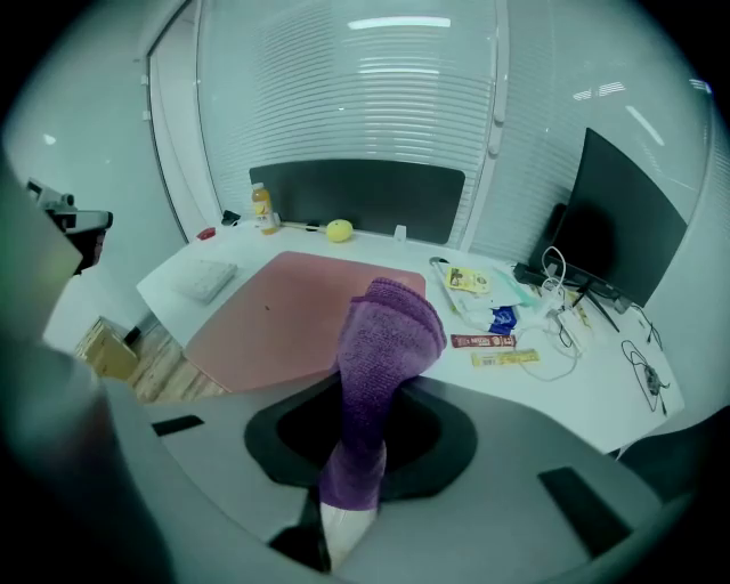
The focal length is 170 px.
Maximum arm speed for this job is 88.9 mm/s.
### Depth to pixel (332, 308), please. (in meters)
roughly 0.35 metres

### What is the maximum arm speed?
The maximum arm speed is 88.9 mm/s.

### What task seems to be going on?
The gripper seems to be handling a purple cloth, perhaps to fold it or wipe the desk.

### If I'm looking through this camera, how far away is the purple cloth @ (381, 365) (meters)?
roughly 0.09 metres

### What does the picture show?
A fisheye view from a gripper holding a purple cloth over a white desk with a pink mat, a monitor, cables, snack packets and a bottle.

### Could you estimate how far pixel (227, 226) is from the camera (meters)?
roughly 0.71 metres

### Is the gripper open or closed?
It seems closed on the cloth.

